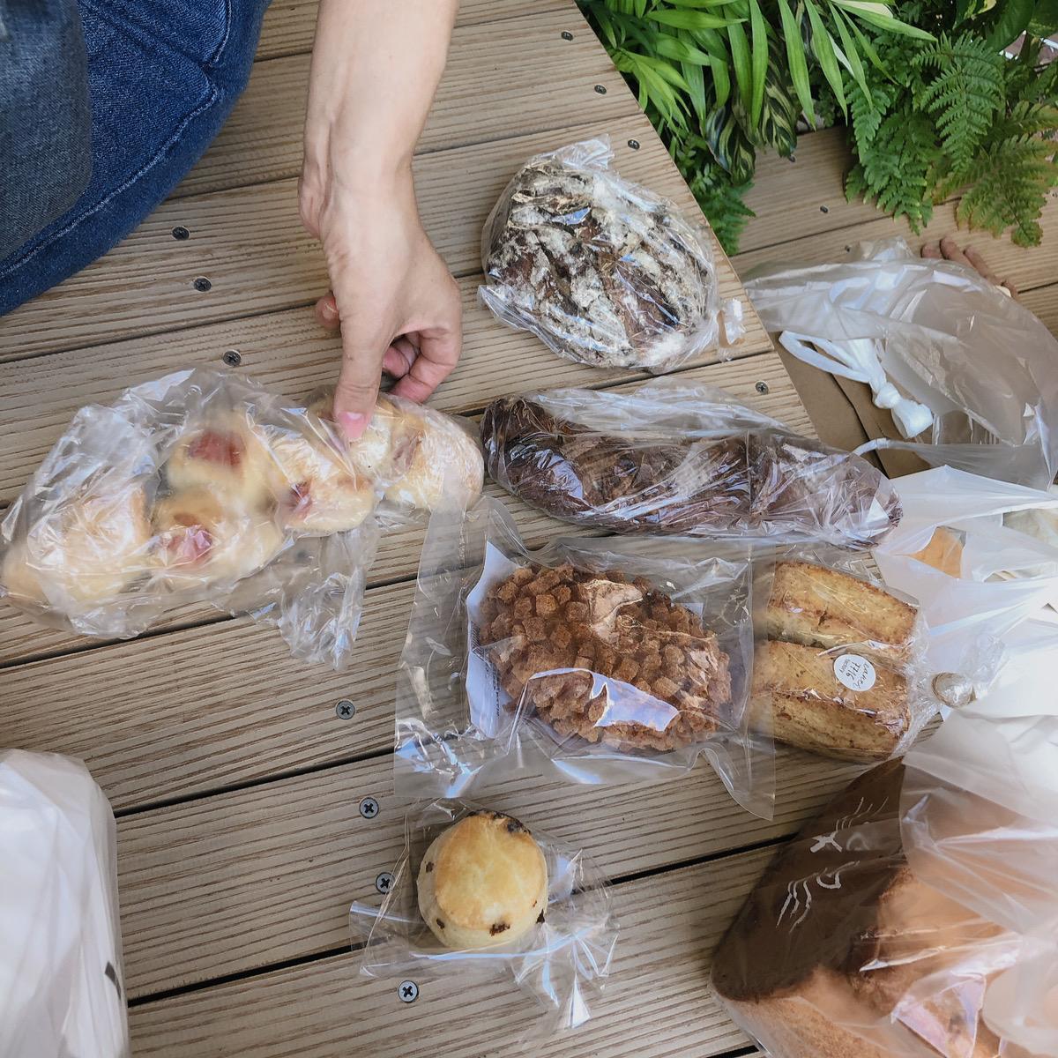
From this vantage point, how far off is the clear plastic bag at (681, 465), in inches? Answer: 32.8in
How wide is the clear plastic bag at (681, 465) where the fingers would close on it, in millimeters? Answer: 98mm
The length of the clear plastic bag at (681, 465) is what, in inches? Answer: 11.0in
